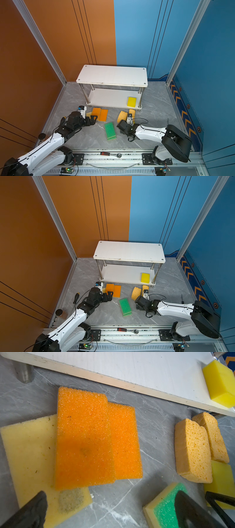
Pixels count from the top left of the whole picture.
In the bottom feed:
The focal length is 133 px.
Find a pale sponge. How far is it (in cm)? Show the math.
Pixel: (29, 455)
Opposite edges: (20, 423), (64, 520)
Apparent span = √((64 − 20)² + (520 − 423)²) = 107 px
Physical span ≈ 11.4 cm
Depth = focal length × physical span / apparent span = 133 × 11.4 / 107 = 14.2 cm
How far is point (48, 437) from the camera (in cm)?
16.4
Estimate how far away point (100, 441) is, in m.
0.169
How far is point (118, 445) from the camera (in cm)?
20.4
